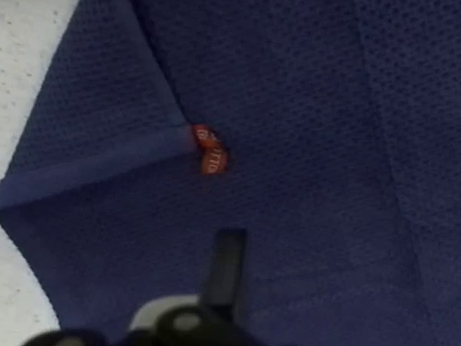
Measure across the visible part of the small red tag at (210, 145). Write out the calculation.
Real size ≈ 2.9 cm
Edges: (206, 124), (217, 174)
Apparent size = √((217 - 206)² + (174 - 124)²) = 51 px
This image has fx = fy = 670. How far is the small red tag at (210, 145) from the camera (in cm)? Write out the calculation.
Depth = focal length · real size / apparent size = 670 · 2.9 / 51 = 38.1 cm
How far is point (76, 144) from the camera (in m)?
0.34
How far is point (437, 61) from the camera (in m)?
0.34
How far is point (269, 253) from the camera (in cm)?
40.4
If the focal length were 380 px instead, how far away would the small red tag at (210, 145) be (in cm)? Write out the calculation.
Depth = focal length · real size / apparent size = 380 · 2.9 / 51 = 21.6 cm
